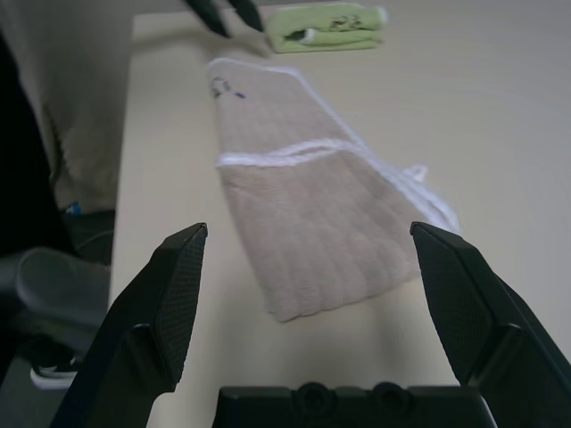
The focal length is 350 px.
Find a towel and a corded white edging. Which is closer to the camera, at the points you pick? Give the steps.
Towel: pixel (343, 26), depth ≈ 48.8 cm
Corded white edging: pixel (437, 211), depth ≈ 24.2 cm
Comparison: 24.2 < 48.8
Answer: corded white edging
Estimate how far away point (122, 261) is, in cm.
23.7
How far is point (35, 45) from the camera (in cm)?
98.4
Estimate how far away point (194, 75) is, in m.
0.461
